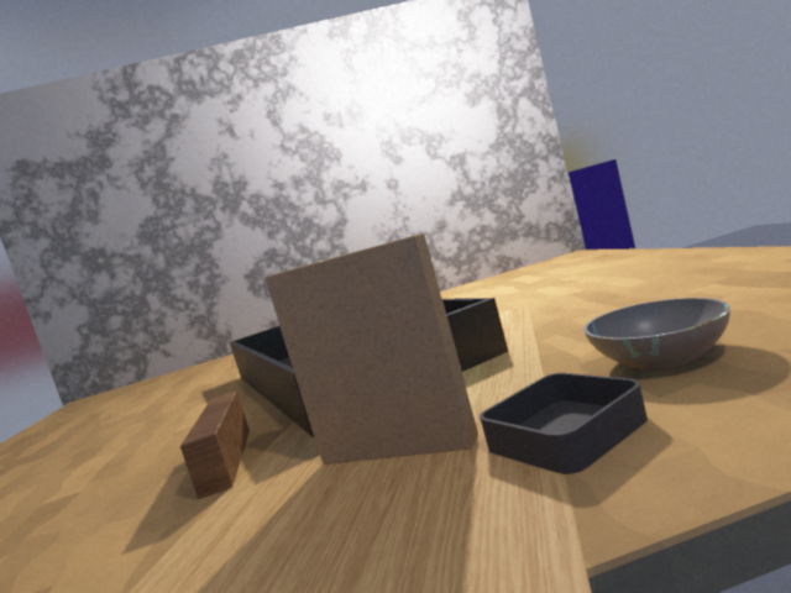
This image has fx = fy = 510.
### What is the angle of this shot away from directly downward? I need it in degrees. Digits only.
83

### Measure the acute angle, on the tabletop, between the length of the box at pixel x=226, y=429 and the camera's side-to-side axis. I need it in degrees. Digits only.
79

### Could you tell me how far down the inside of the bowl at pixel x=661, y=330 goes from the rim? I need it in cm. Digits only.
2.6

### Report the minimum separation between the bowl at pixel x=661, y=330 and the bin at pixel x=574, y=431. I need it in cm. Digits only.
3.8

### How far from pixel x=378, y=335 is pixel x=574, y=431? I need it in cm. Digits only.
12.5

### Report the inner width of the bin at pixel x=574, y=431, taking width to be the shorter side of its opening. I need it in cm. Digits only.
6.3

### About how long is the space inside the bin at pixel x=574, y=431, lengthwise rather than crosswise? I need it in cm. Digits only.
7.1

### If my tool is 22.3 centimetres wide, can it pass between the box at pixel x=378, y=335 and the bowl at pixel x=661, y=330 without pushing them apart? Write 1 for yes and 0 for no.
0

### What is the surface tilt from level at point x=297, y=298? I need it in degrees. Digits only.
90

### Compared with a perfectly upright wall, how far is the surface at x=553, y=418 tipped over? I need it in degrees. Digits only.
90

